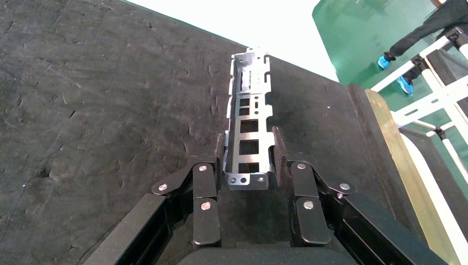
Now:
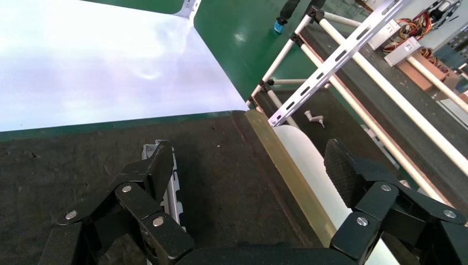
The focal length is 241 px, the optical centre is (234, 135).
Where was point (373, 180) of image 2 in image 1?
on the gripper
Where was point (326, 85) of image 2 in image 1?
[430, 134]
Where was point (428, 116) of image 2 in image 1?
out of view
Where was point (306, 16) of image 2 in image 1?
[442, 38]
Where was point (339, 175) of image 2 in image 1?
on the gripper
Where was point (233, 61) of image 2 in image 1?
hidden
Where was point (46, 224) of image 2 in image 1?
[138, 86]
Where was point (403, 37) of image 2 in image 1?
out of view
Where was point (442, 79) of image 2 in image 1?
out of view
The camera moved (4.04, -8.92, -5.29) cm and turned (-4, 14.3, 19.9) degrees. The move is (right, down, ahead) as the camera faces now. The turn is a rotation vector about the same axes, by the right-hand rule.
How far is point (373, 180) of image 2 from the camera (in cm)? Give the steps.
In image 1: it moves with the camera, so can't triangulate
Depth: about 11.3 cm
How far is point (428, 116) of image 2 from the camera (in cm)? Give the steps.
In image 1: out of view, so can't triangulate
Depth: about 99.2 cm
